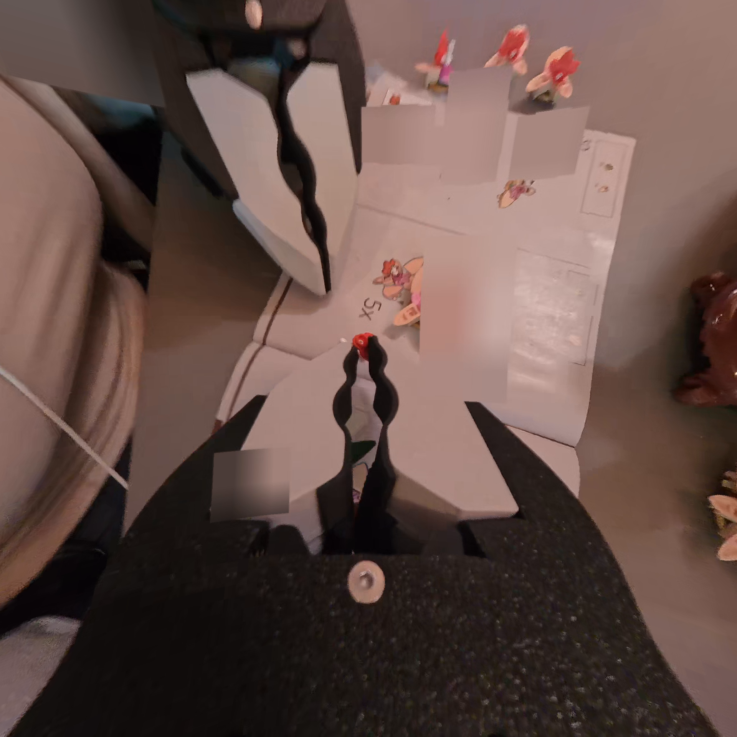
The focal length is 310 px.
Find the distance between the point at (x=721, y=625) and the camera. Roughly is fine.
13 cm
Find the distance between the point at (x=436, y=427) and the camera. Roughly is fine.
8 cm
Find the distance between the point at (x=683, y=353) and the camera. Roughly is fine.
16 cm
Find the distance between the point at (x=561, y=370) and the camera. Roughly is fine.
16 cm
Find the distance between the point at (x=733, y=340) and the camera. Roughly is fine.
14 cm
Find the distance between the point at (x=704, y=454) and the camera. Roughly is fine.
15 cm
